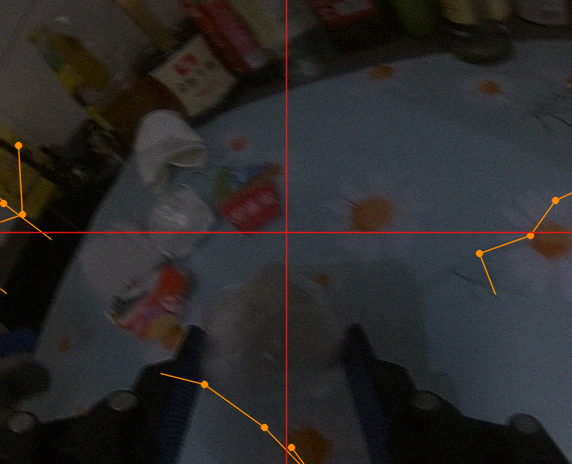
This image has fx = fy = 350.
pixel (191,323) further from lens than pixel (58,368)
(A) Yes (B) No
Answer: (B) No
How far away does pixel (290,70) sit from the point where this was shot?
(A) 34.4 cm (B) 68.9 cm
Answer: (A) 34.4 cm
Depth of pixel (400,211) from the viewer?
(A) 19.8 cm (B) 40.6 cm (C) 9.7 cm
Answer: (A) 19.8 cm
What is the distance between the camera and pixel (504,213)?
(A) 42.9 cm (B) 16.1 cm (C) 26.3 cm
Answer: (B) 16.1 cm
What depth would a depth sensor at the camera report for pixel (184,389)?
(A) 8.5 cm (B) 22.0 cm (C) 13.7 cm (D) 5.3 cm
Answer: (A) 8.5 cm
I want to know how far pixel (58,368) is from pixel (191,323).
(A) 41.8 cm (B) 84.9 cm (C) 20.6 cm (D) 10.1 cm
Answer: (C) 20.6 cm
